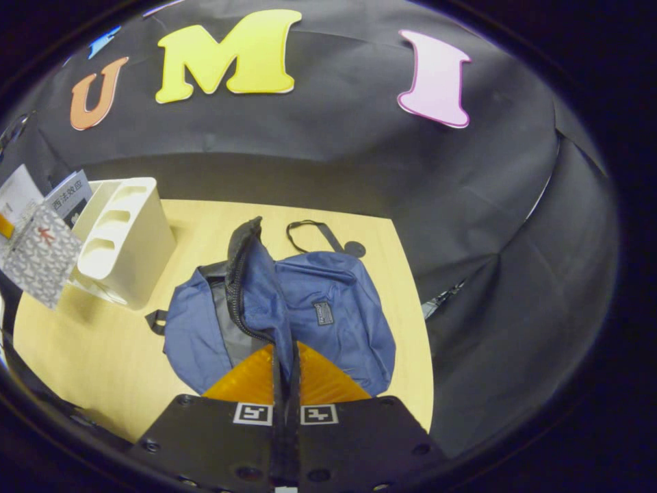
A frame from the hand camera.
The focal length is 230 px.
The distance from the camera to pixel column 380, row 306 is 38.7 centimetres.
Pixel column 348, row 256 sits 46.0 centimetres from the camera.
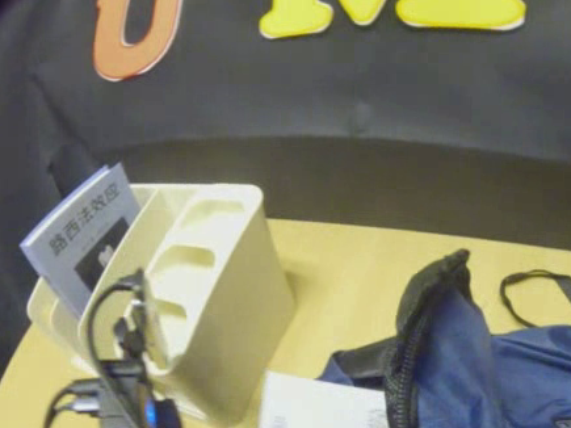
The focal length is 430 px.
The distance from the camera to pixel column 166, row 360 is 37.1 centimetres.
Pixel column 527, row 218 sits 53.2 centimetres from the camera.
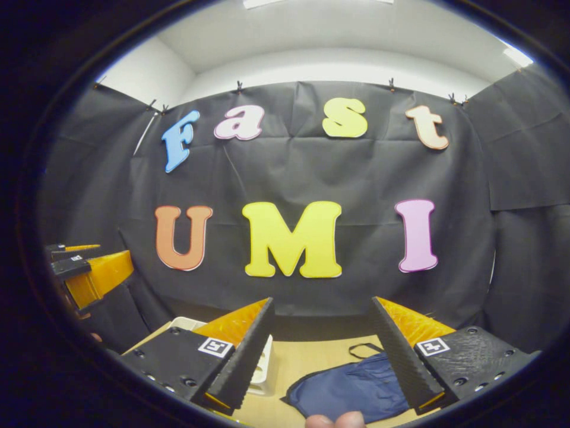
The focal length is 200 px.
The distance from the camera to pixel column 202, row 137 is 79.4 centimetres.
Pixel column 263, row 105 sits 76.8 centimetres from the camera.
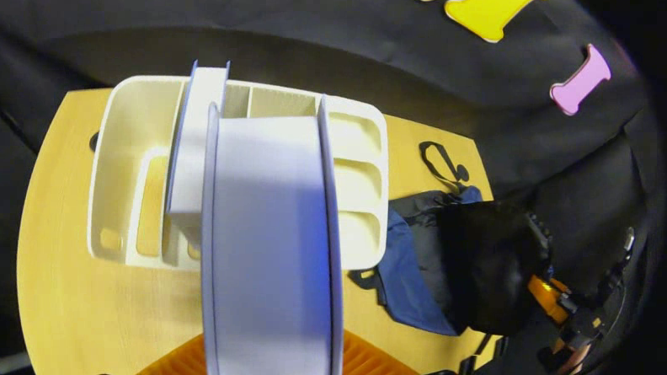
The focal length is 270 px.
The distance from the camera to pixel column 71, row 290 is 21.9 centimetres.
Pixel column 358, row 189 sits 33.0 centimetres from the camera.
